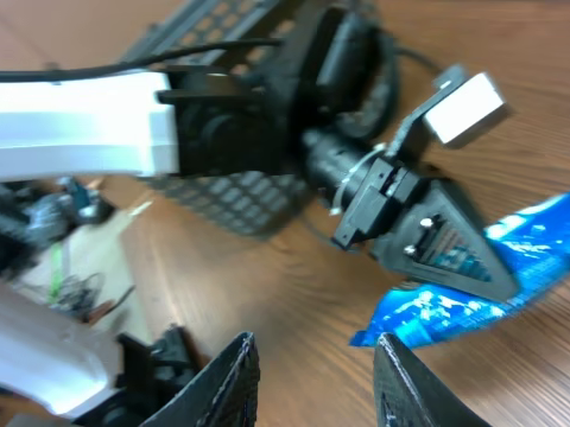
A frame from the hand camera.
Point (346, 278) closer than 0.91 m to the lens? Answer yes or no.
yes
Is point (225, 170) more distant from the camera than 0.12 m? Answer yes or no.
yes
What's the length of the vector from point (145, 205) to point (225, 170) in metres?
0.742 m
